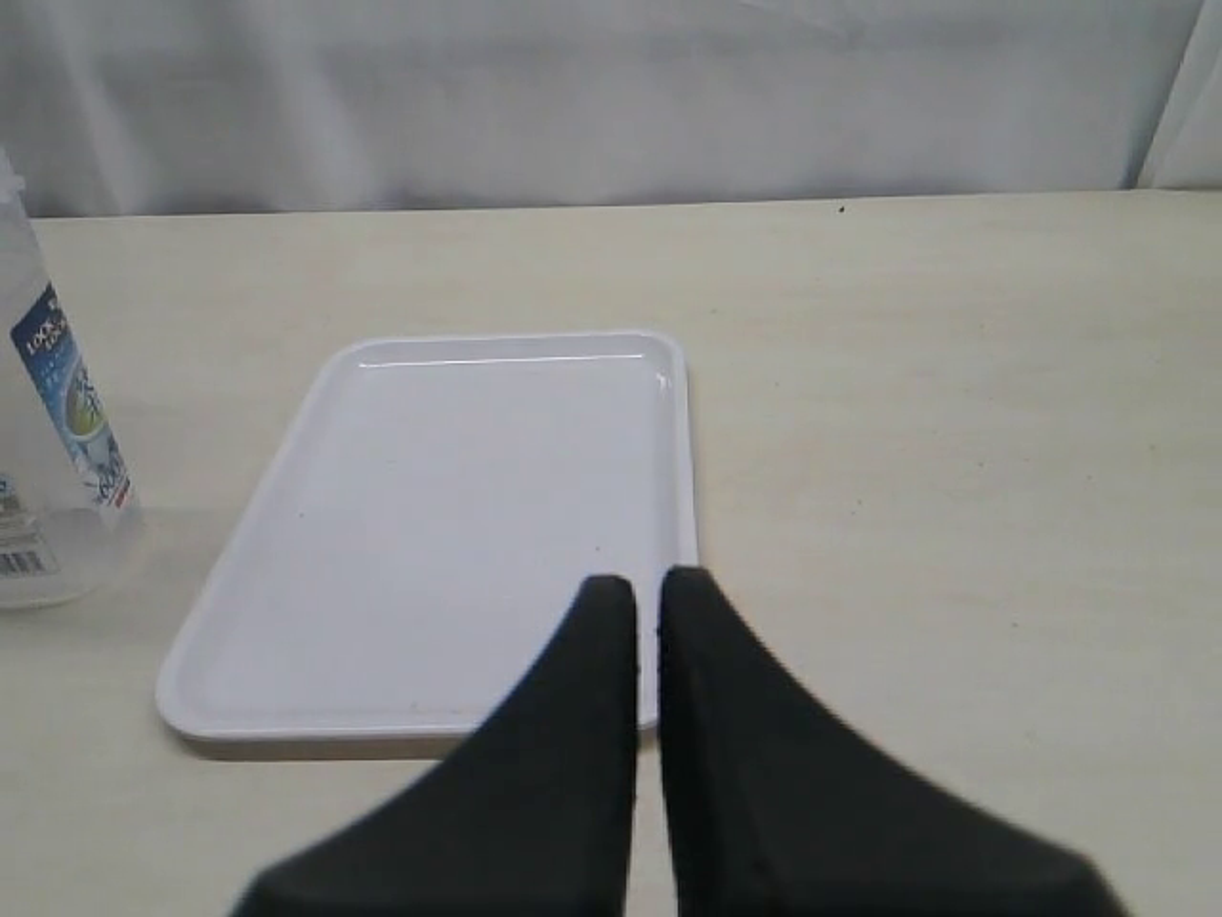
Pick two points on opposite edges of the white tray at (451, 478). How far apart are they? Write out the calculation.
Actual size ~ 19.5 cm
Edges: (228, 544), (694, 529)
Apparent size = sqrt((694 - 228)**2 + (544 - 529)**2) = 466 px
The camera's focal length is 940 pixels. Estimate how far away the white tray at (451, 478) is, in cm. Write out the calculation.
Distance = focal length * actual size / apparent size = 940 * 19.5 / 466 = 39.3 cm
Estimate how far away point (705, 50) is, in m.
0.633
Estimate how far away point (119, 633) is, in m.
0.366
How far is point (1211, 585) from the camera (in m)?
0.366
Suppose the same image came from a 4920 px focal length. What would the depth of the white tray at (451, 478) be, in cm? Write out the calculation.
Distance = focal length * actual size / apparent size = 4920 * 19.5 / 466 = 205.9 cm
